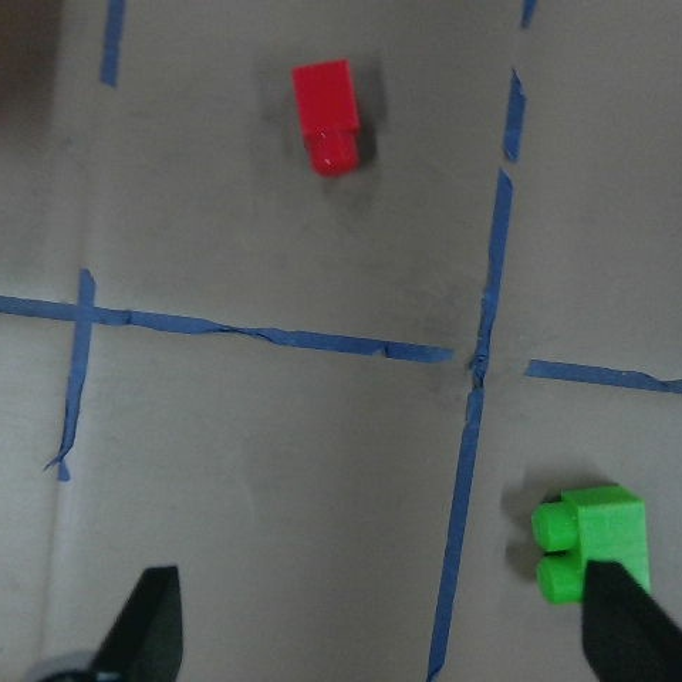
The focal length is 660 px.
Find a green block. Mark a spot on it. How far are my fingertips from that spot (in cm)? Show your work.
Where the fingertips would meet: at (378, 579), depth ≈ 16.0 cm
Green block: at (597, 524), depth ≈ 36.7 cm
Forward = object depth - fingertip depth = 36.7 - 16.0 = 20.7 cm
Right of the fingertips ≈ 13.7 cm
Down from the fingertips ≈ 4.5 cm
Total distance = √(forward² + right² + down²) = √(20.7² + 13.7² + 4.5²) = 25.2 cm
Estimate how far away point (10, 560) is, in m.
0.404
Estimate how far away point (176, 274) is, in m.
0.391
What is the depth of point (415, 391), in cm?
39.7
